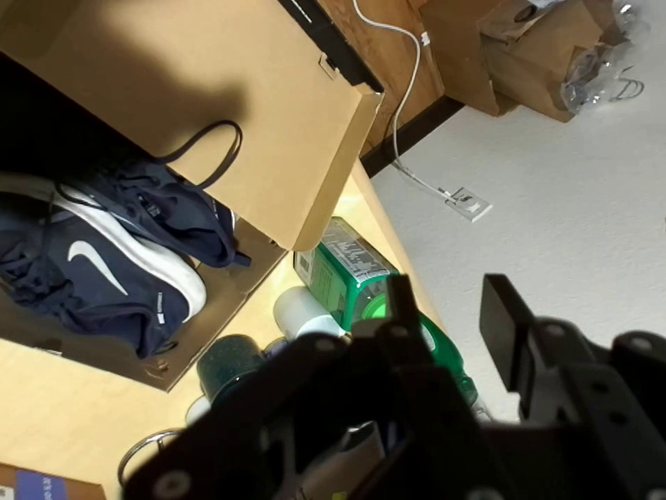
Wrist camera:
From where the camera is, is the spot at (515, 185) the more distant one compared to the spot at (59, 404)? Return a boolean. true
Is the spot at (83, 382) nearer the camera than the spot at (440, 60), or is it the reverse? the spot at (83, 382)
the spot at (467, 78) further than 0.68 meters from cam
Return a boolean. true
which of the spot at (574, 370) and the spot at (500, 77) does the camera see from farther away the spot at (500, 77)
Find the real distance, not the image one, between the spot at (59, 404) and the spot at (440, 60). about 1.50 meters
